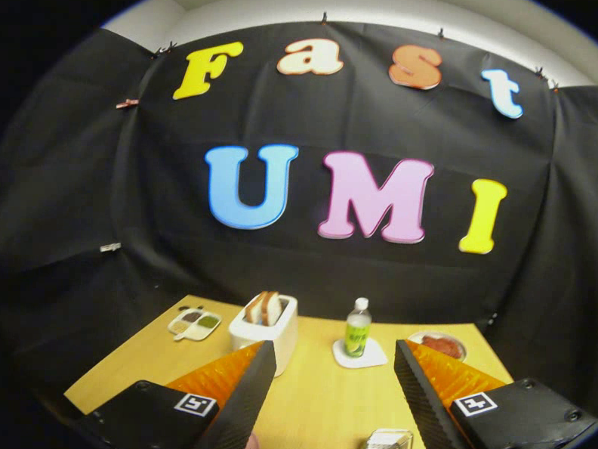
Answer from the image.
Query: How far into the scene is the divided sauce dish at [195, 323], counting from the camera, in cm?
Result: 73.6 centimeters.
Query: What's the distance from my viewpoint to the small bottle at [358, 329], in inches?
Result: 21.9 inches.
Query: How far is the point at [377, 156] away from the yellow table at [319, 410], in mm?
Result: 830 millimeters.
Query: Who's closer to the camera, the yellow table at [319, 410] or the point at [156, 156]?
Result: The yellow table at [319, 410].
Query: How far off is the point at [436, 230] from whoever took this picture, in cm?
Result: 75.5 centimeters.
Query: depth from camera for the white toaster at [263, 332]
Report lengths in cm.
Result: 49.1 centimeters.
